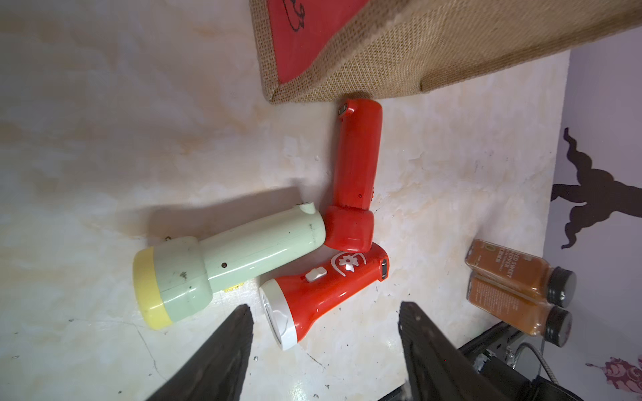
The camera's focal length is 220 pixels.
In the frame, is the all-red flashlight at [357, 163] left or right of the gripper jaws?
Right.
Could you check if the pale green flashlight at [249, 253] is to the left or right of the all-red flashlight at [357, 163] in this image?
Left.
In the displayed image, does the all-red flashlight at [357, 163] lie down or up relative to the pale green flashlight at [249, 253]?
Up.
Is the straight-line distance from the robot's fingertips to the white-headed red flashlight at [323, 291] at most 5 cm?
No.
